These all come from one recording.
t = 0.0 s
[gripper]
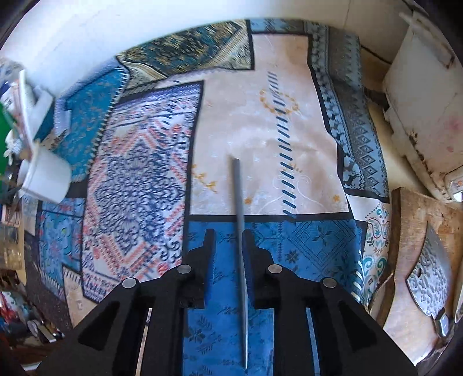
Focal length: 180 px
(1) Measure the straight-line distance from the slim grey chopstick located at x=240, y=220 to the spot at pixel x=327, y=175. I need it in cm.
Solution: 10.3
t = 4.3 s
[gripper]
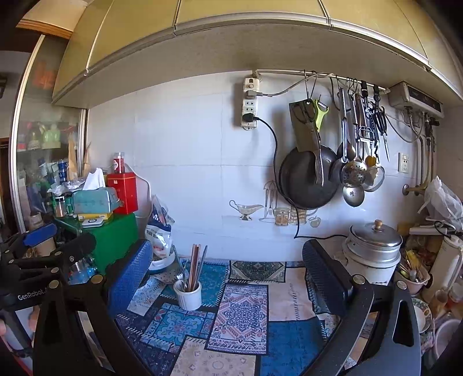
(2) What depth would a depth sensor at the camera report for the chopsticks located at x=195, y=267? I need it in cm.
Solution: 57.3
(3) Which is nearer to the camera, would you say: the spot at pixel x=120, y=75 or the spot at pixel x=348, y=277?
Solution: spot at pixel x=348, y=277
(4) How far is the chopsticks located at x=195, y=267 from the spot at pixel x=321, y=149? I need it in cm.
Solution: 58.4
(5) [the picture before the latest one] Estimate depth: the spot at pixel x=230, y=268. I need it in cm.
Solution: 16.1
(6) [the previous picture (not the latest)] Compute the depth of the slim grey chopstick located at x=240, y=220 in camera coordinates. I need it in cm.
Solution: 17.1
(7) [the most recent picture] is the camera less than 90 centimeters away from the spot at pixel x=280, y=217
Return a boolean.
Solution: true
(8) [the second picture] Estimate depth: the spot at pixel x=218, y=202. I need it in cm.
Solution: 72.0
